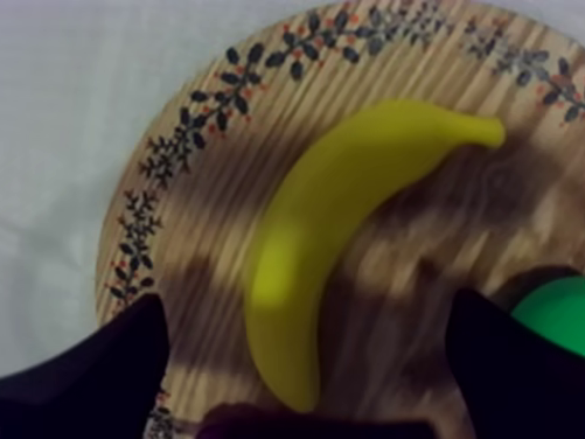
(1) what is distance of the wooden board located at (202, 104) to the camera
I need it in cm.
Solution: 19.6
(2) Does the banana located at (343, 222) appear deeper in the image than the surface at (8, 243)? Write 1 for yes and 0 for no.
Solution: 0
(3) Find out if the surface at (274, 381) is farther than 30 centimetres from the camera
Write 1 for yes and 0 for no.
Solution: 0
(4) From where this photo was taken, how far away is the surface at (62, 174), in cm?
Solution: 22.8
